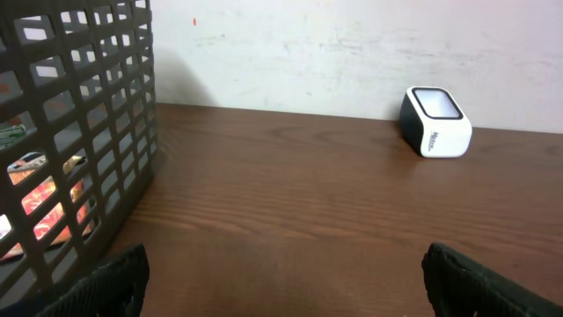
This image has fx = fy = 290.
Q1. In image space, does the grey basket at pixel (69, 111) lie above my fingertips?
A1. Yes.

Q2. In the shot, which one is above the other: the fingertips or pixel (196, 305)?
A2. The fingertips.

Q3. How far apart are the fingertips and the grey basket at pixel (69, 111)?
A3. 19.4cm.

